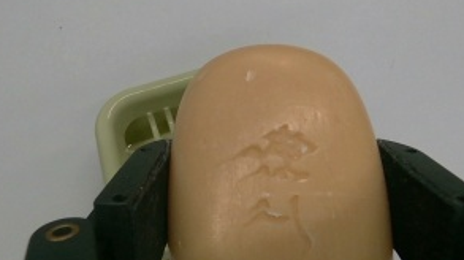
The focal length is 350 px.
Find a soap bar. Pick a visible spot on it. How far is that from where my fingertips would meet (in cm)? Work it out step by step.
Where the fingertips would meet: pixel (266, 167), depth ≈ 11.4 cm
Soap bar: pixel (281, 235), depth ≈ 7.0 cm
Ahead = object depth - fingertip depth = 7.0 - 11.4 = -4.4 cm
Right of the fingertips ≈ -0.1 cm
Down from the fingertips ≈ 1.1 cm
Total distance = √(ahead² + right² + down²) = √((-4.4)² + (-0.1)² + 1.1²) = 4.5 cm
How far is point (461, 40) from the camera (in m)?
0.22
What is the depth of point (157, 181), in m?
0.08
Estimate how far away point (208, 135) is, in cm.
7.9
